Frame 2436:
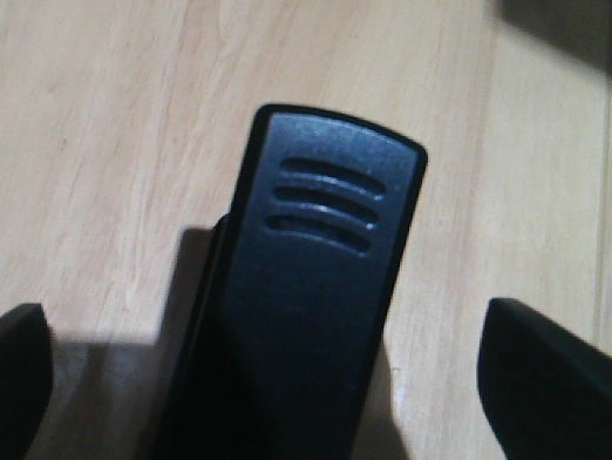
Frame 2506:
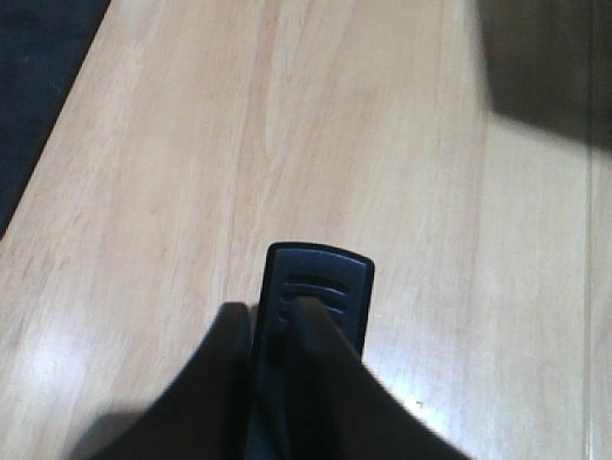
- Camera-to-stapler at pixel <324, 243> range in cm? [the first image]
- 9.5 cm
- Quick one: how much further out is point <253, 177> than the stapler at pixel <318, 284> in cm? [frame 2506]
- 9.3 cm
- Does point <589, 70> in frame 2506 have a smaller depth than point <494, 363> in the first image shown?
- No
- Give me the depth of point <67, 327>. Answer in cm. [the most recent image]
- 23.2 cm
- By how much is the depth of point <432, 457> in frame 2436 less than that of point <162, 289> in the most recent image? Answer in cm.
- 6.6 cm
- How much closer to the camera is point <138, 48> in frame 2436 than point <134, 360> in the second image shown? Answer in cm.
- 4.5 cm
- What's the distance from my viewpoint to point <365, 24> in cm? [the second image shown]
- 28.4 cm
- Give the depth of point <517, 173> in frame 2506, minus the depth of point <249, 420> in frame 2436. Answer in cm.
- 16.2 cm
